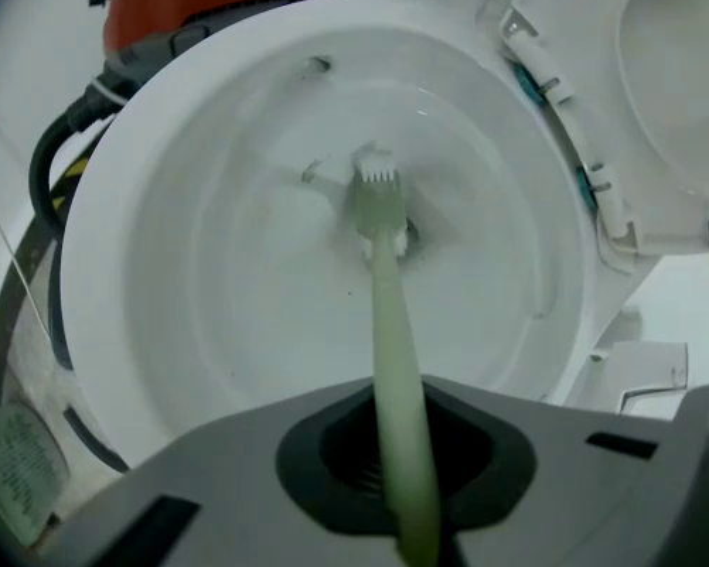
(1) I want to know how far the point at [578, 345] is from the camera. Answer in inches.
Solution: 5.4in
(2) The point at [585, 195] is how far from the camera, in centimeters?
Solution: 14.8cm
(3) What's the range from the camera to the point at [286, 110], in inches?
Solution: 5.5in
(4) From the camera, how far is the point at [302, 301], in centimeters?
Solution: 21.3cm
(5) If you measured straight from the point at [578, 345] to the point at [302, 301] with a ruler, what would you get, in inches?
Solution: 11.0in
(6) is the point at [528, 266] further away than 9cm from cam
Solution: Yes
